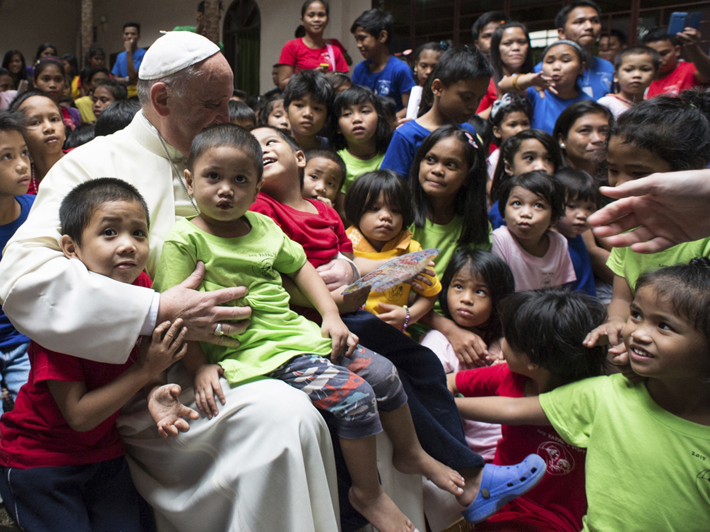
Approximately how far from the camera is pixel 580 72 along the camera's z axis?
4.73 meters

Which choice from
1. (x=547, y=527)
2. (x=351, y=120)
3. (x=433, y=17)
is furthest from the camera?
(x=433, y=17)

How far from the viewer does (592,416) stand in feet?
7.00

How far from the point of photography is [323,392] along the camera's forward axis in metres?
1.95

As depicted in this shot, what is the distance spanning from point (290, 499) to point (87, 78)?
333 inches

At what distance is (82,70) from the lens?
950 cm

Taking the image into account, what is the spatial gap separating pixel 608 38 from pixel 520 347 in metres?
6.06

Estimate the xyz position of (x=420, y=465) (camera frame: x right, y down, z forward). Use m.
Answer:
(0.24, 0.73, 2.25)

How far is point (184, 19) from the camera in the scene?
1315cm

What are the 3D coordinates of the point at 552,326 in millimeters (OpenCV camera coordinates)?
(747, 230, 2322)

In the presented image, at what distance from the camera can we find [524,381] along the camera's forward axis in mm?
2525

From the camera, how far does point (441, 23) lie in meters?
9.44

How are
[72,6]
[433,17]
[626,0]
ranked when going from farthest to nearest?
1. [72,6]
2. [433,17]
3. [626,0]

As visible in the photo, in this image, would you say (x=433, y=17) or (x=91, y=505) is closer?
(x=91, y=505)

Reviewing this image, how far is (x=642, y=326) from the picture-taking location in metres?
1.94

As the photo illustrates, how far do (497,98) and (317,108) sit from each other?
6.35 ft

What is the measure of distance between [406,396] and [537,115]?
3269 mm

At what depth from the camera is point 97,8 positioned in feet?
50.8

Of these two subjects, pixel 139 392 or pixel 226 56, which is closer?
pixel 139 392

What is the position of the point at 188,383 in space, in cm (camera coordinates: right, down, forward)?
(-56, 39, 206)

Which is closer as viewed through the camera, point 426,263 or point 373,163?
point 426,263

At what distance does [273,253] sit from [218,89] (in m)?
0.66

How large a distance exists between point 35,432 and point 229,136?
1081mm
